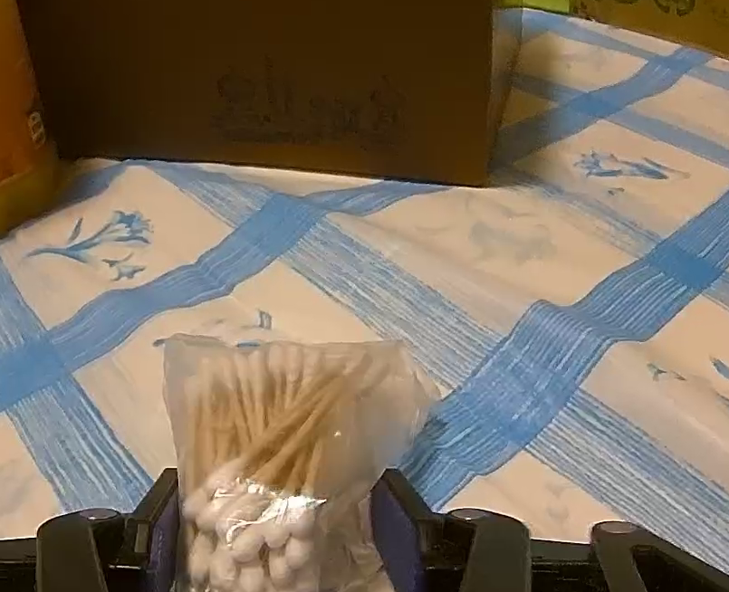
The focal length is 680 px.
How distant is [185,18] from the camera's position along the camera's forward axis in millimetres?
277

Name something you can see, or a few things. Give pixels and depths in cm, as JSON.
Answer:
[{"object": "open brown box", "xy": [273, 51], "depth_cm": 27.9}]

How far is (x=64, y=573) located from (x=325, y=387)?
8.2 centimetres

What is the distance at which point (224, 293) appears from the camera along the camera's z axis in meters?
0.237

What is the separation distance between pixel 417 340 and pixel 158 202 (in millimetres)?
147

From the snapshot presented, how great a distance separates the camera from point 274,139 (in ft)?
1.003

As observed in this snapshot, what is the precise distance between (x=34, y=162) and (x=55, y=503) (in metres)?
0.199

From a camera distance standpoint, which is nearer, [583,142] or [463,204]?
[463,204]

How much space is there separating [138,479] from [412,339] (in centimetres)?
9.4

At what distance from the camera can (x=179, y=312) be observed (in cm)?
22.9

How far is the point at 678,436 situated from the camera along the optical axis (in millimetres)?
175

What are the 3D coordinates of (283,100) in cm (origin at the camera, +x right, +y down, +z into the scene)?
(-3.5, -8.8, 29.2)

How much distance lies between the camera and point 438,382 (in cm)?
19.8

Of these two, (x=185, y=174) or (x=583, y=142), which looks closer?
(x=185, y=174)

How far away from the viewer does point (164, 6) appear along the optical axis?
0.275 m

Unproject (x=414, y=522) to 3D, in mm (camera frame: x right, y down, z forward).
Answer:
(9, 37, 107)

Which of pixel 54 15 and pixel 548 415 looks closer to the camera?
pixel 548 415

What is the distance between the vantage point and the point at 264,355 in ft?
0.539
